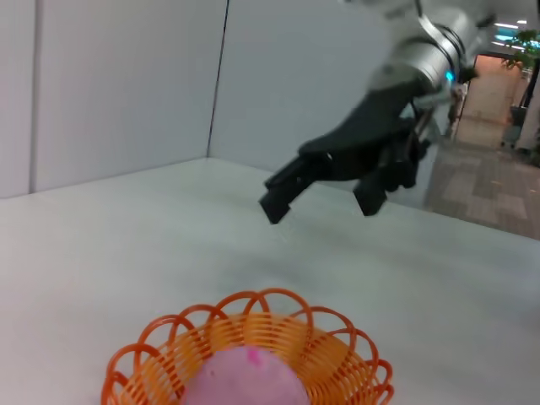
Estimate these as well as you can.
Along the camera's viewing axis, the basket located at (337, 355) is 12 in out.
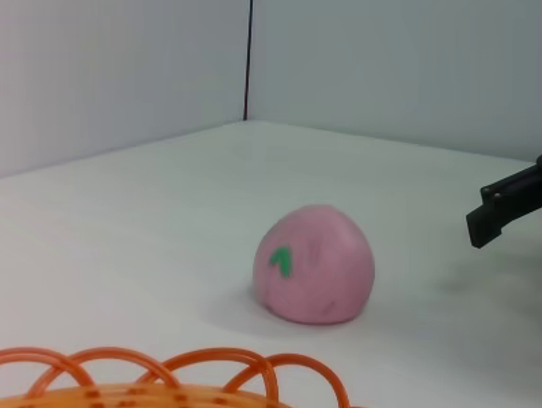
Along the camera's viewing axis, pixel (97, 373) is 14 in out.
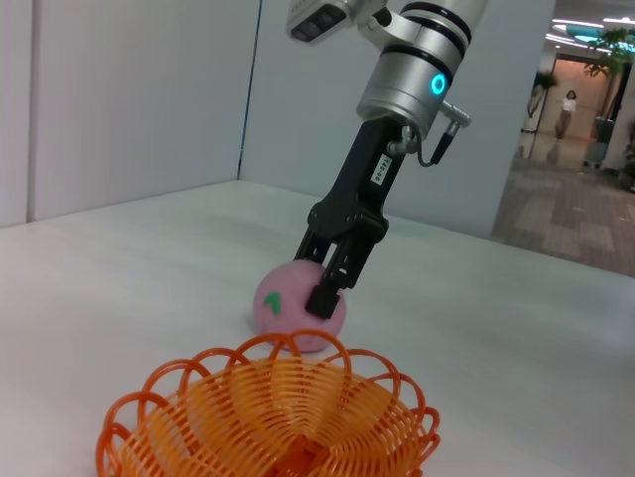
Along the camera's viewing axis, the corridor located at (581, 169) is 114 in out.
